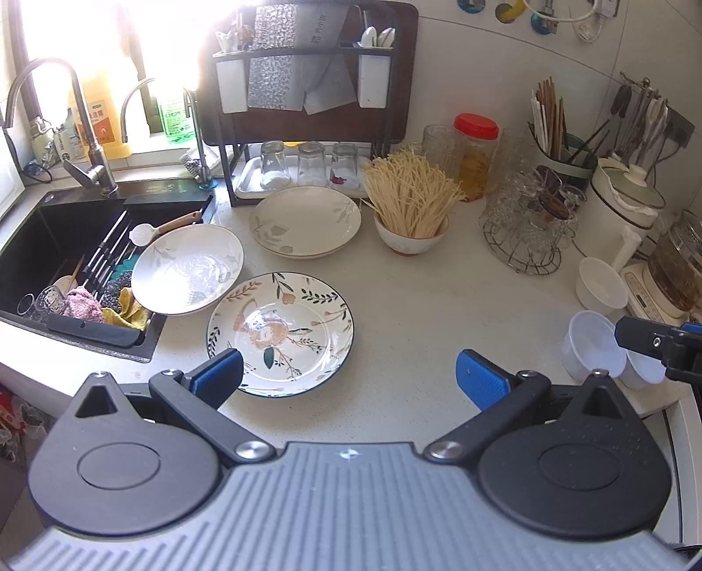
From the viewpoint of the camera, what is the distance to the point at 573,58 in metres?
0.462

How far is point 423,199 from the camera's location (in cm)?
48.3

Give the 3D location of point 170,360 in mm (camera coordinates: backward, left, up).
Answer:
(-374, 237, -111)

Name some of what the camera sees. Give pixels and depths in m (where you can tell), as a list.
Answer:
- floral plate (280, 331): 0.410 m
- black sink (57, 245)
- glass rack (524, 228)
- dish rack (314, 51): 0.396 m
- pale plate (188, 269): 0.478 m

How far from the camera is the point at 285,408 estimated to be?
34.9 cm

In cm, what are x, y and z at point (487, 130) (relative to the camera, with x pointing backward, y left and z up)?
(-54.6, -26.1, 27.7)

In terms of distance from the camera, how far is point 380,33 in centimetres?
40.8

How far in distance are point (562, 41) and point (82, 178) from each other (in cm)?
108.5

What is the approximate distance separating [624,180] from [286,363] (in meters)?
0.669

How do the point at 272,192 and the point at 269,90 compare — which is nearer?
the point at 269,90

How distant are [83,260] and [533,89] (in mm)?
1188

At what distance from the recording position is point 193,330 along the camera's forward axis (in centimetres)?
40.9

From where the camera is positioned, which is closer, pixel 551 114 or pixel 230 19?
pixel 230 19

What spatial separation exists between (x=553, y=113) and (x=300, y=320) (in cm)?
57.7

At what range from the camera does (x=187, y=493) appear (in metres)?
0.042

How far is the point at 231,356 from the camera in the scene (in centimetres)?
12.6

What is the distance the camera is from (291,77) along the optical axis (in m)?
0.432
